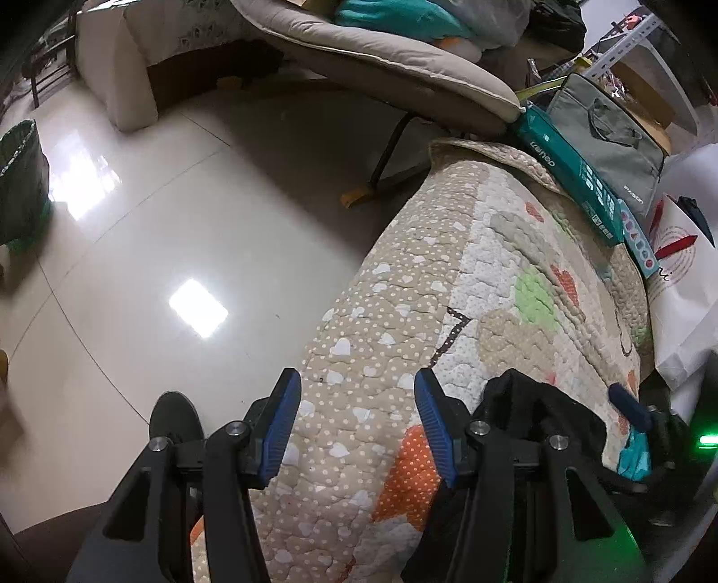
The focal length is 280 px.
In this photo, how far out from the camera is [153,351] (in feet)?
1.296

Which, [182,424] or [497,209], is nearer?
[497,209]

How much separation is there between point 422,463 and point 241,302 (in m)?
0.439

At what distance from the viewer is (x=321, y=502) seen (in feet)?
0.479

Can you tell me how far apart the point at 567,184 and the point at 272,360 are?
2.125 ft

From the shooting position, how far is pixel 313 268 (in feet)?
1.904

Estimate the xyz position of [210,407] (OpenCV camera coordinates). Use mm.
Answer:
(-257, 185, 408)

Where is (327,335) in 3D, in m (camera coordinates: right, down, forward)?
(-0.025, 0.027, 0.227)

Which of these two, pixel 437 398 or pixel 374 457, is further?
pixel 374 457

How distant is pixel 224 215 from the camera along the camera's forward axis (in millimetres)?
541

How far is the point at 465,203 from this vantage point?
1.003 feet

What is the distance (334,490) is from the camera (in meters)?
0.150

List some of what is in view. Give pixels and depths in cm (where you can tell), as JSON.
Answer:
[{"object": "teal long box", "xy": [570, 175], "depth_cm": 35.4}, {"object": "pants", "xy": [534, 413]}, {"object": "white paper bag", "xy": [687, 287]}, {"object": "grey bag", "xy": [610, 135]}, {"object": "green bin", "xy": [20, 180]}]

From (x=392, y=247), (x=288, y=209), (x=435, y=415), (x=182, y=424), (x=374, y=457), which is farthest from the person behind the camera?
(x=288, y=209)

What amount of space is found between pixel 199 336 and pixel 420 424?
0.425 meters

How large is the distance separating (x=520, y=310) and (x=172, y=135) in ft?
2.977

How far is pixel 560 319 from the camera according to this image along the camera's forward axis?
11.19 inches

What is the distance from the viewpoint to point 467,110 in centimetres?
33.9
